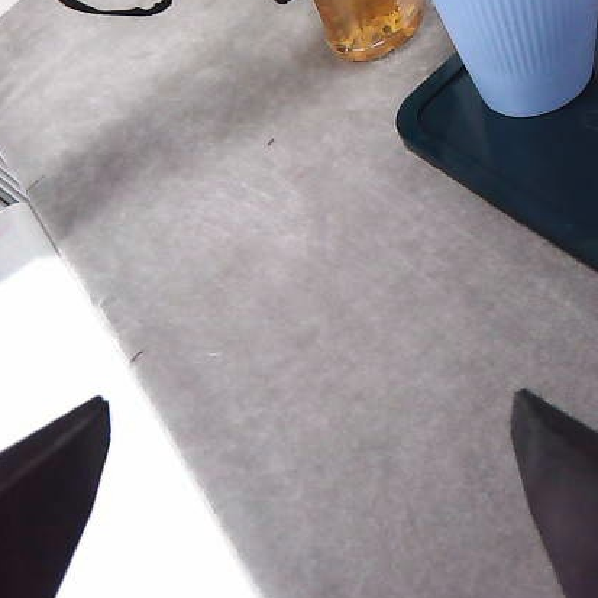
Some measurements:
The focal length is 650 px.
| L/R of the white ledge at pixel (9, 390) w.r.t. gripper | Left. |
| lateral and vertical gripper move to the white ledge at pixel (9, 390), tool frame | 18.0 centimetres left and 14.6 centimetres down. |
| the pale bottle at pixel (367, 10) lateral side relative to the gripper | Right. |
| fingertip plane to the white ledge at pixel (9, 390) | 23.6 centimetres. |
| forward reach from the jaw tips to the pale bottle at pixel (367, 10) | 30.9 centimetres. |
